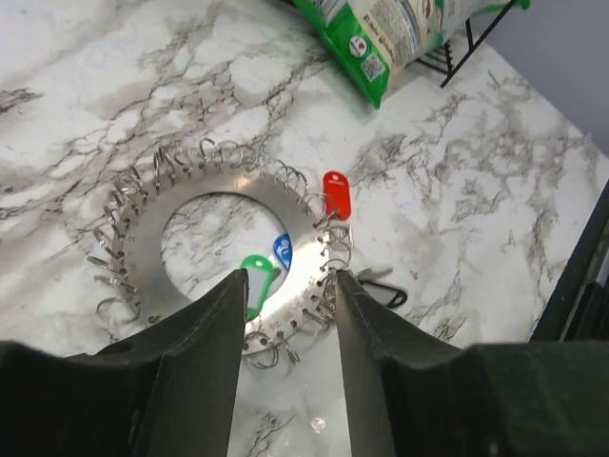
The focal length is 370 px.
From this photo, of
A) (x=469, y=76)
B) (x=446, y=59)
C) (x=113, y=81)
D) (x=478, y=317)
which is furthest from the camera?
(x=469, y=76)

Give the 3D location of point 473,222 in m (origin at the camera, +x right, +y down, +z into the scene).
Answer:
(0.159, -0.010, 0.354)

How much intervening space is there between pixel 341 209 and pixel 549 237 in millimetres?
246

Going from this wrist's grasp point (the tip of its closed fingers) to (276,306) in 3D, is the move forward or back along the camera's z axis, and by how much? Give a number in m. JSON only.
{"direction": "forward", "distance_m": 0.097}

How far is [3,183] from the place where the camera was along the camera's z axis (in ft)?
0.717

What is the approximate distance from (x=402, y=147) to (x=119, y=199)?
25.7 centimetres

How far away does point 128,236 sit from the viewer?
9.08 inches

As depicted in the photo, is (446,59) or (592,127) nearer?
(446,59)

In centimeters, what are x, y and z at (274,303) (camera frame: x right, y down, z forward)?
(-2.1, 4.6, 24.6)

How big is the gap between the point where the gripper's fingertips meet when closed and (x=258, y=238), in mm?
119

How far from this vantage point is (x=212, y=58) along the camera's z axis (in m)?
0.327

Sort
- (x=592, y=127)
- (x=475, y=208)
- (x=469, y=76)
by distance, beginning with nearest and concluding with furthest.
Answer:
(x=475, y=208)
(x=469, y=76)
(x=592, y=127)

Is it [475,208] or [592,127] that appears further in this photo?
[592,127]

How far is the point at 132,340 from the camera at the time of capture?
8.2cm

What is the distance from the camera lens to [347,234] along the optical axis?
29.3 cm

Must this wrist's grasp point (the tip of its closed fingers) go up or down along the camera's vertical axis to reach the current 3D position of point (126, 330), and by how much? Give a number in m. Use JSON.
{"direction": "down", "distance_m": 0.036}

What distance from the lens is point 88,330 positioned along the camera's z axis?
0.201 meters

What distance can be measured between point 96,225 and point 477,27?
0.573 meters

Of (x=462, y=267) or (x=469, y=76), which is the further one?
(x=469, y=76)

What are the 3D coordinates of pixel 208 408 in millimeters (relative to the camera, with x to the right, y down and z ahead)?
(-23, 40, 85)

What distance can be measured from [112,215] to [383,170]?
22.5 centimetres

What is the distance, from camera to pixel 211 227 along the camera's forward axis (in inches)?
10.01

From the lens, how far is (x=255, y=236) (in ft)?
0.863

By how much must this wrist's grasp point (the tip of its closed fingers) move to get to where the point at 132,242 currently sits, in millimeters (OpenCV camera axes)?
(-102, -13, 81)

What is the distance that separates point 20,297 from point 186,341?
17.3cm

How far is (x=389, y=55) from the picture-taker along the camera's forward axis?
34.1 centimetres
